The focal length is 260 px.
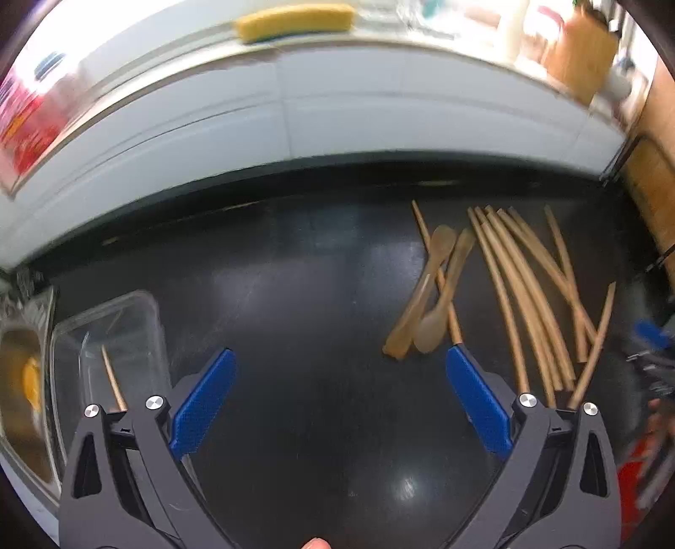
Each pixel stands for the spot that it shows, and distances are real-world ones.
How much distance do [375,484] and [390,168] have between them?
0.31 meters

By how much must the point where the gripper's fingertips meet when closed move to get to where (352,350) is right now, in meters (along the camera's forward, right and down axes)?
(0.083, 0.013, 0.029)

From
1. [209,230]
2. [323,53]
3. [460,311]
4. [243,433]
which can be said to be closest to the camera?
[323,53]

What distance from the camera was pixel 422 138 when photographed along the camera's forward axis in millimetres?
247

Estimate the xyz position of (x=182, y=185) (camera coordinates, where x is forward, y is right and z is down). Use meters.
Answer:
(0.245, -0.177, -0.102)

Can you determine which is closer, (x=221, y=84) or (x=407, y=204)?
(x=221, y=84)

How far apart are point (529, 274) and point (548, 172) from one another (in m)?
0.19

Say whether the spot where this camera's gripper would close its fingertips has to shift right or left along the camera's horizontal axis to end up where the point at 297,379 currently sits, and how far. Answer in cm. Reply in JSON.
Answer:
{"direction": "left", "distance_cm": 3.3}

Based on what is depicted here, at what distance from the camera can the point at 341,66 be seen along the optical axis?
0.545 feet

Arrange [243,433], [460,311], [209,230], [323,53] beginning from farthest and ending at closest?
1. [209,230]
2. [460,311]
3. [243,433]
4. [323,53]

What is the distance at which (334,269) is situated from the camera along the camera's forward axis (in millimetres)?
247

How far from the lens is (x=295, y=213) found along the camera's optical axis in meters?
0.28

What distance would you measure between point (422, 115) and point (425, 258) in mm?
150

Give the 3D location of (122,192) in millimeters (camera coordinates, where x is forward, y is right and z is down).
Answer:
(220, -260, -99)

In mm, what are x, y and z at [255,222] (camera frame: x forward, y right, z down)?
(271, -91, -57)

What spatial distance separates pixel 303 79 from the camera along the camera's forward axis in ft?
0.56

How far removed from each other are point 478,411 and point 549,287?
10.44 inches

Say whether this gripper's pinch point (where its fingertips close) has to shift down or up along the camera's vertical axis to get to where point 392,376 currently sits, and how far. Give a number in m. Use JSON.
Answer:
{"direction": "down", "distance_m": 0.051}

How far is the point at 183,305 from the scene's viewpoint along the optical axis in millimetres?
229

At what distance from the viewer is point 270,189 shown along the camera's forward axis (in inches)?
10.52

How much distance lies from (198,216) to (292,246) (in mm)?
129

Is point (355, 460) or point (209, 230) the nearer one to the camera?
point (355, 460)

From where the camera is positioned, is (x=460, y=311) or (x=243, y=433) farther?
(x=460, y=311)

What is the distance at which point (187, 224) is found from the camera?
0.27m

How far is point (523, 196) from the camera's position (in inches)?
11.94

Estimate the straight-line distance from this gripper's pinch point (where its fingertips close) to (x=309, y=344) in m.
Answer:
0.09

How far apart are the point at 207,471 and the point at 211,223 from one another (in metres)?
0.26
